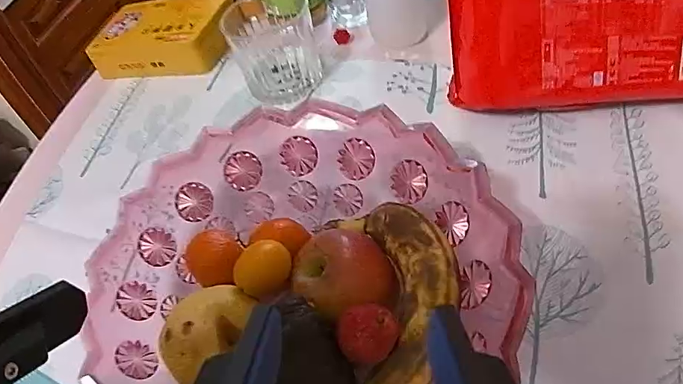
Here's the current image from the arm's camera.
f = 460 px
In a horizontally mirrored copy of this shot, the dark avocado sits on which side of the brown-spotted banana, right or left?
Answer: right
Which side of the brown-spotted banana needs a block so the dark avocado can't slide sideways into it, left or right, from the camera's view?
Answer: left
